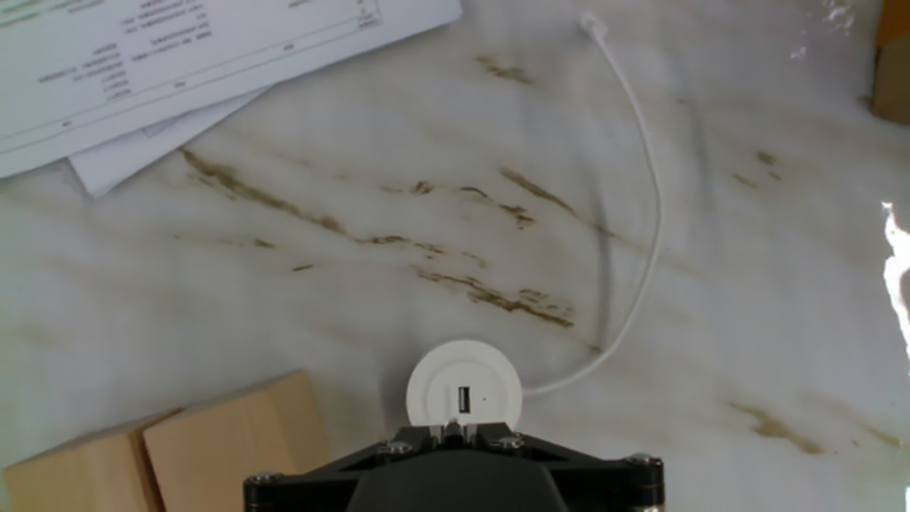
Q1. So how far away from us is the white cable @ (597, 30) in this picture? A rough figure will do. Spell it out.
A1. Fourteen inches

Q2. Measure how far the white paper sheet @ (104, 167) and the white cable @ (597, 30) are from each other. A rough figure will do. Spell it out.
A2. Eleven inches

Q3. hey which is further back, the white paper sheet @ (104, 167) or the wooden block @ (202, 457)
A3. The white paper sheet

